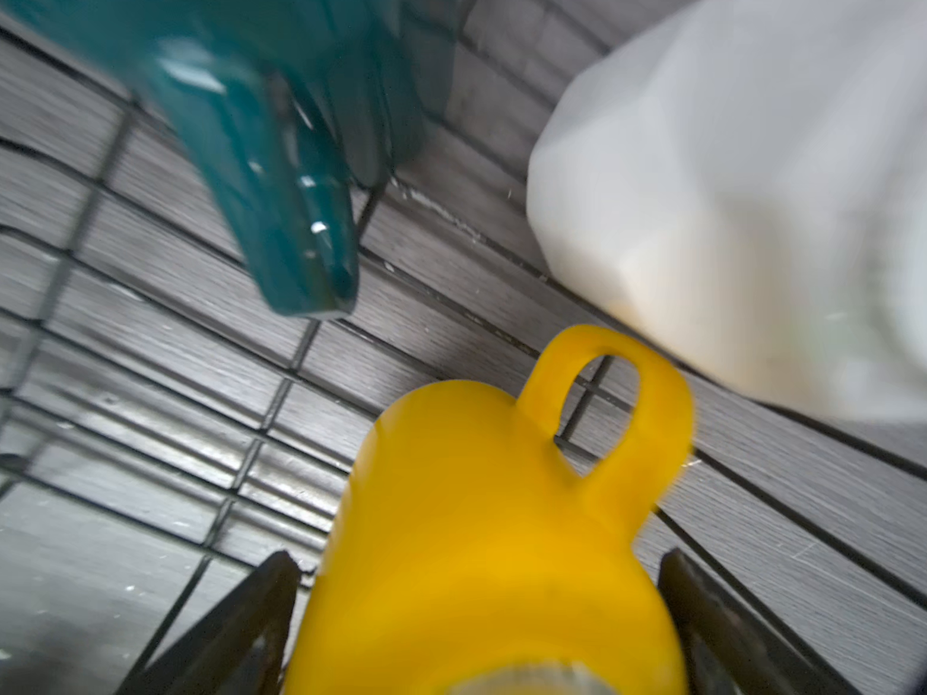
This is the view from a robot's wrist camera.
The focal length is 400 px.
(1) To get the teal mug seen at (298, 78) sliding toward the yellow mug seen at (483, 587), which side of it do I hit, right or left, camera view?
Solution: left
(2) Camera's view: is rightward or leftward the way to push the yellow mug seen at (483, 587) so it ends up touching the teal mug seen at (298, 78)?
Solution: leftward
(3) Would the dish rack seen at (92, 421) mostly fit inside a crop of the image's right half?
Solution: no
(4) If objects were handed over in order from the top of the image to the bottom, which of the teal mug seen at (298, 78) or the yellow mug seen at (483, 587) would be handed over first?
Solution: the teal mug
